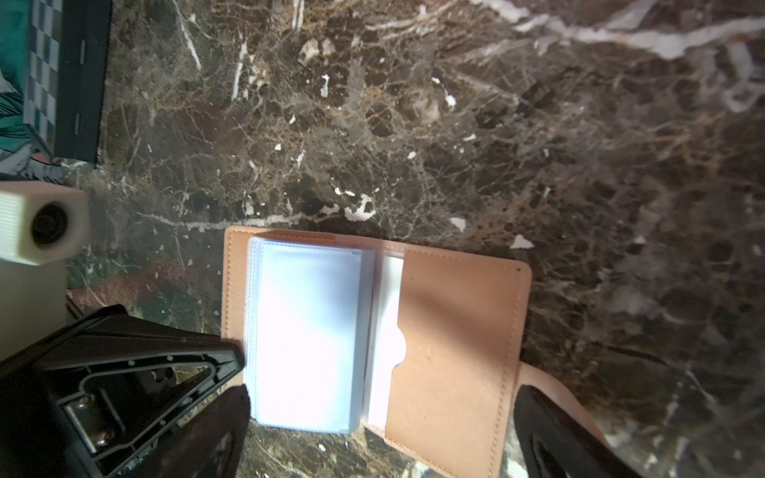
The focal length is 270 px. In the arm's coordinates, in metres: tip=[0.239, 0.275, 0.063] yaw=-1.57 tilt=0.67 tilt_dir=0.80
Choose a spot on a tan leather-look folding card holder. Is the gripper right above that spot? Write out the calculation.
Tan leather-look folding card holder: pixel (460, 374)
Spot straight below the gripper: (424, 354)
Error right in the image ≈ 0.017 m
Error up in the image ≈ -0.006 m
Image right, in the arm's axes = (cos(yaw), sin(yaw)) = (cos(-1.57), sin(-1.57)) = (0.001, -1.000)
Image up, in the arm's axes = (-sin(yaw), cos(yaw)) = (1.000, 0.001)
Move = error right · image right + error up · image up = 0.017 · (0.001, -1.000) + (-0.006) · (1.000, 0.001) = (-0.006, -0.017) m
Goal = tip + move = (0.239, 0.275) + (-0.006, -0.017) = (0.233, 0.258) m
Length of the move = √((-0.006)² + (-0.017)²) = 0.018 m
Lined up (within 0.02 m)? 0.018 < 0.02, so yes
